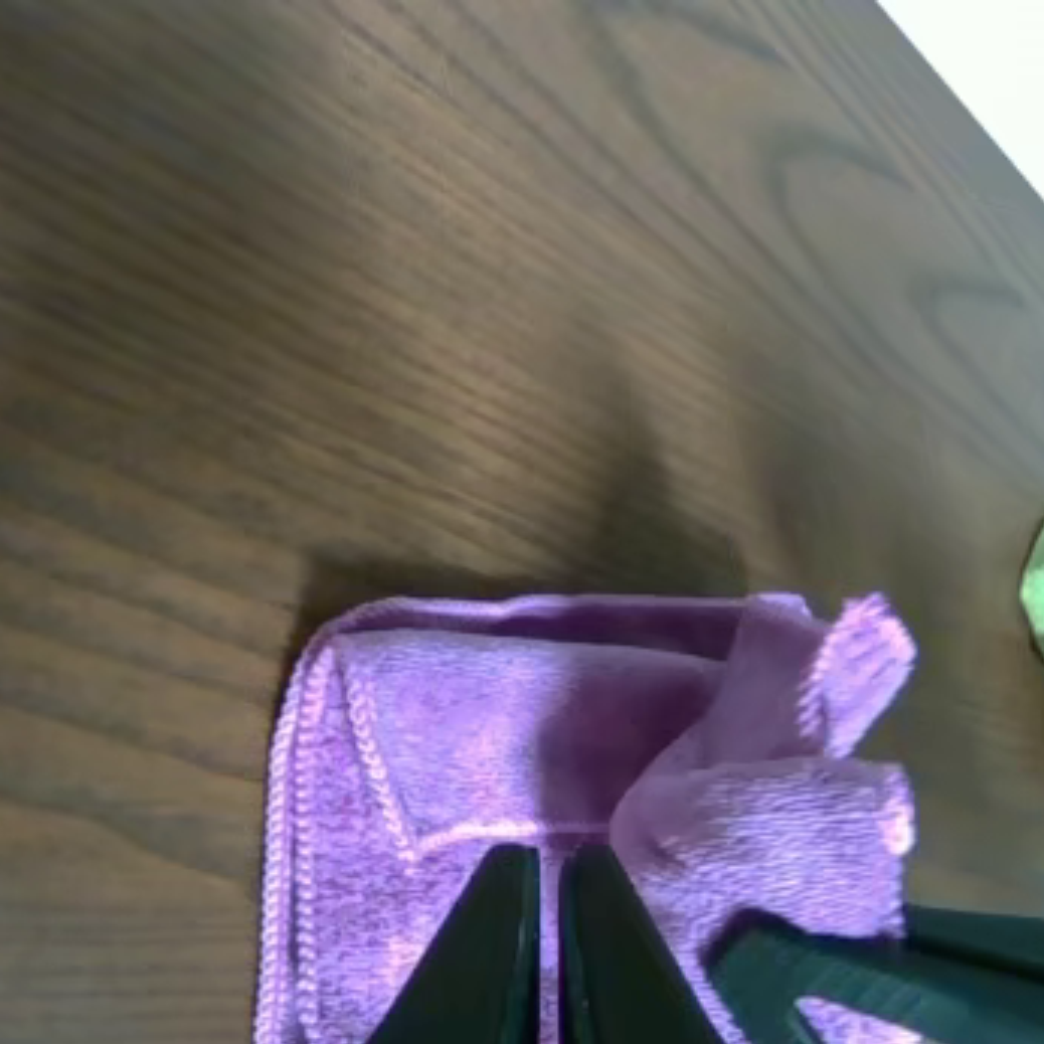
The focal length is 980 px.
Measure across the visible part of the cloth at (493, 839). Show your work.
Physical size: about 12.3 cm
Opposite edges: (267, 842), (913, 836)
Size in the image = sqrt((913 - 267)^2 + (842 - 836)^2) = 646 px
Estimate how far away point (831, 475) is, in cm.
34.4
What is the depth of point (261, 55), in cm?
20.5
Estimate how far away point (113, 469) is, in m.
0.181
